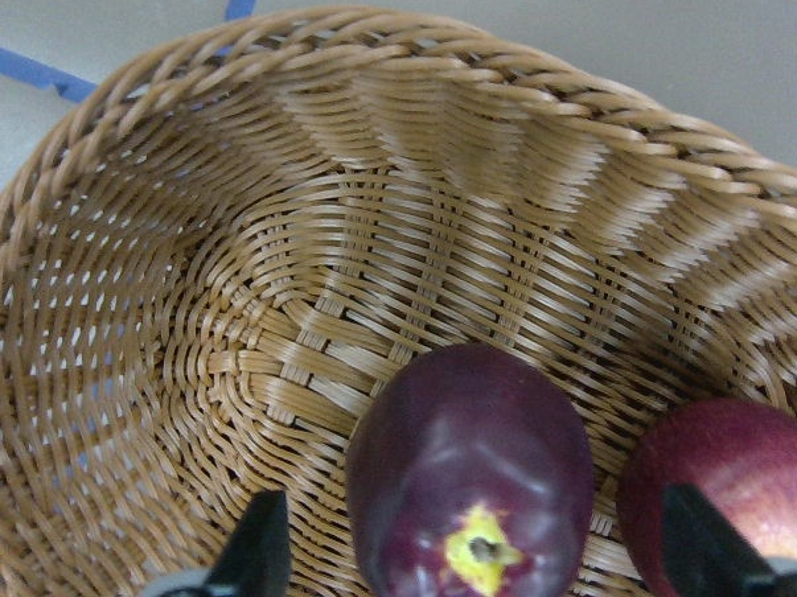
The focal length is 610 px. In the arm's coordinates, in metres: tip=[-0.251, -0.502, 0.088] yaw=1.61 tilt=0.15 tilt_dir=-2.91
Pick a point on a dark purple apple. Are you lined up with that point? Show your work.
Dark purple apple: pixel (471, 465)
Where the gripper would land: (470, 501)
Error right in the picture ≈ 0.000 m
Error up in the picture ≈ 0.009 m
Picture right, in the arm's axes = (cos(yaw), sin(yaw)) = (cos(1.61), sin(1.61)) = (-0.039, 0.999)
Picture up, in the arm's axes = (-sin(yaw), cos(yaw)) = (-0.999, -0.039)
Move = error right * picture right + error up * picture up = 0.000 * (-0.039, 0.999) + 0.009 * (-0.999, -0.039) = (-0.009, 0.000) m
Target = tip + move = (-0.251, -0.502) + (-0.009, 0.000) = (-0.260, -0.502) m
Distance to move = sqrt((-0.009)^2 + 0.000^2) = 0.009 m
Lined up (within 0.02 m)? 0.009 < 0.02, so yes
